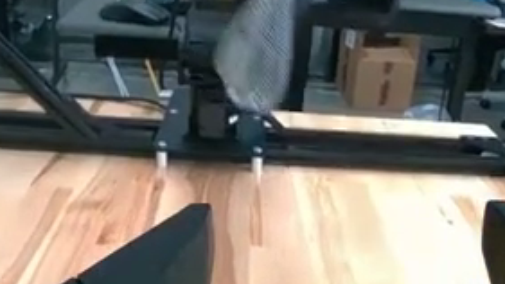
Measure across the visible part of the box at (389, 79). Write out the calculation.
Actual size ≈ 40.2 cm
Edge pixels: (345, 79), (414, 79)
Size in pixels = 414 − 345 = 69 px
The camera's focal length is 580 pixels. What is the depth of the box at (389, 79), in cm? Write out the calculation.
Distance from the camera = focal length × actual size ÷ size in pixels = 580 × 40.2 ÷ 69 = 337.9 cm
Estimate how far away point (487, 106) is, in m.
3.50
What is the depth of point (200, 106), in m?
0.66
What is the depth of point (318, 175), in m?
0.66
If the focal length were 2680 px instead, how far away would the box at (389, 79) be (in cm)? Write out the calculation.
Distance from the camera = focal length × actual size ÷ size in pixels = 2680 × 40.2 ÷ 69 = 1561.4 cm
